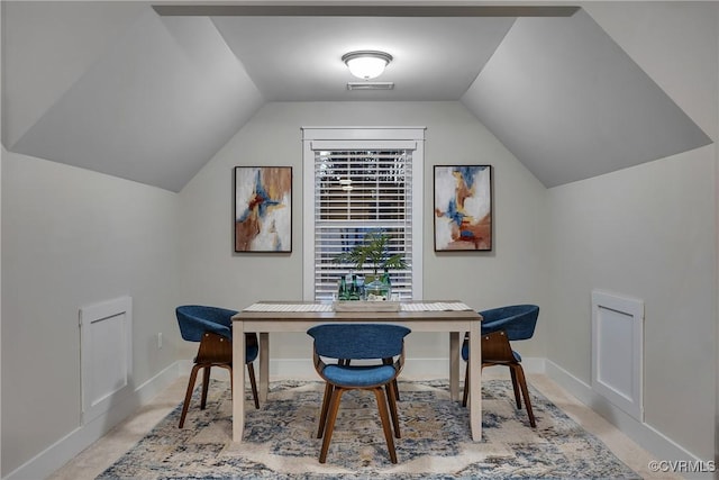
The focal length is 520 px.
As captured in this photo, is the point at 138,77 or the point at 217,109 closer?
the point at 138,77

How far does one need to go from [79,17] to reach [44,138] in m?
0.61

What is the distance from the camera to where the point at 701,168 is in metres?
2.53

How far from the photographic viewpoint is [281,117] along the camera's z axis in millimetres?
4746

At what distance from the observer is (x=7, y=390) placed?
2404 mm

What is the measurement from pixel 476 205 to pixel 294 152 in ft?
5.68

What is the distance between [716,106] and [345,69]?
2.37 metres

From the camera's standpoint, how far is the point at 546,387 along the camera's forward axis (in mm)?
4281

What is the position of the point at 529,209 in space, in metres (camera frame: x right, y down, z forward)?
(1.56, -0.28, 4.74)

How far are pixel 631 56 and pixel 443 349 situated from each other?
298 centimetres

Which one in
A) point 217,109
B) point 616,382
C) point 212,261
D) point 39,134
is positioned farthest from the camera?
point 212,261

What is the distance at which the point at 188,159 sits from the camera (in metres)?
4.27

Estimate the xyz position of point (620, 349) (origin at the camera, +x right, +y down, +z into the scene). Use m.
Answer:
(1.68, 0.70, 3.31)

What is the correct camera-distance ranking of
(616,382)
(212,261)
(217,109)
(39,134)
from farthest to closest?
(212,261) → (217,109) → (616,382) → (39,134)

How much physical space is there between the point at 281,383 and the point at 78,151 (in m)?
2.48

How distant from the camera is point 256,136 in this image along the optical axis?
186 inches

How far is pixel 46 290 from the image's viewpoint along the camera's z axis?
2.71 m

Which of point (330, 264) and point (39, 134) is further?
point (330, 264)

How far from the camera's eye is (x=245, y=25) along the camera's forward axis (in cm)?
306

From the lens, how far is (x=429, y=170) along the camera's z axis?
15.6 feet

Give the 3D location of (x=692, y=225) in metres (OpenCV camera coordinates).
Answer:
(1.67, -0.07, 2.58)

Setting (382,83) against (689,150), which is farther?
(382,83)

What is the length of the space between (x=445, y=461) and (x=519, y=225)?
2513 mm
